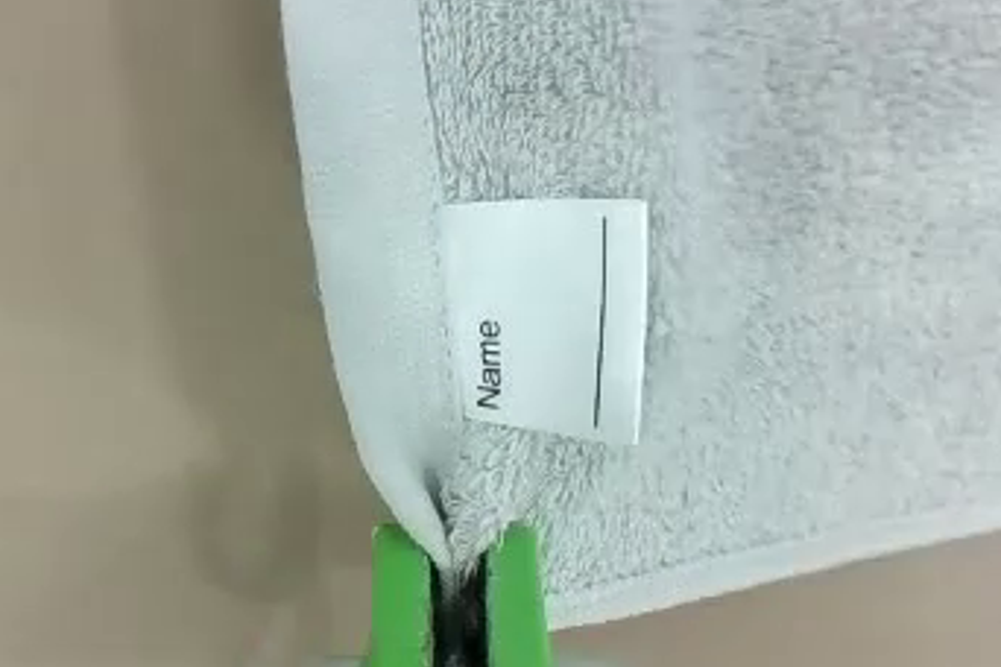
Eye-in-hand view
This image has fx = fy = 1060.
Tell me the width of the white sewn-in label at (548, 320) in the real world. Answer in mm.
About 30 millimetres
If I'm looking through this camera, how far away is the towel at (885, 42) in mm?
About 144 millimetres
